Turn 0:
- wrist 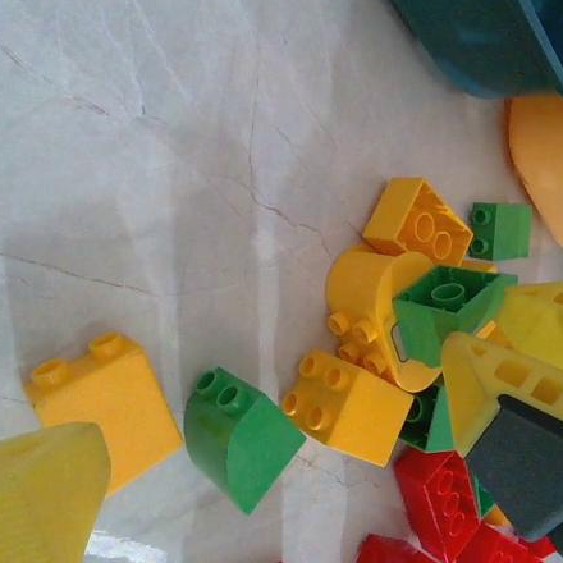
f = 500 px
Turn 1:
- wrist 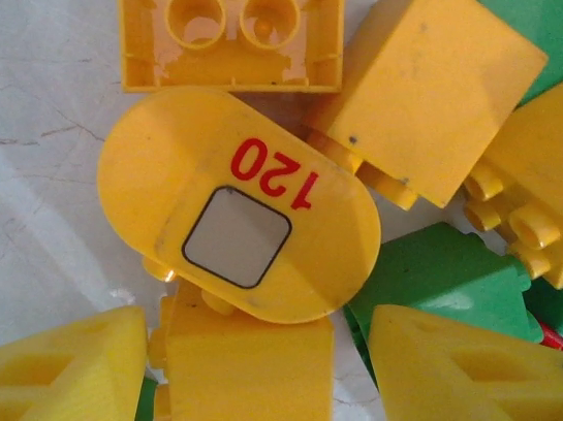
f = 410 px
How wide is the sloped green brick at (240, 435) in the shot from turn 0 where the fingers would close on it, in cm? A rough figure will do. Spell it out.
Four centimetres.

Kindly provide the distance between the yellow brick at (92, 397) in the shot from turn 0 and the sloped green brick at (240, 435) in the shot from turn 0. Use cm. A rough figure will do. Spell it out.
Five centimetres.

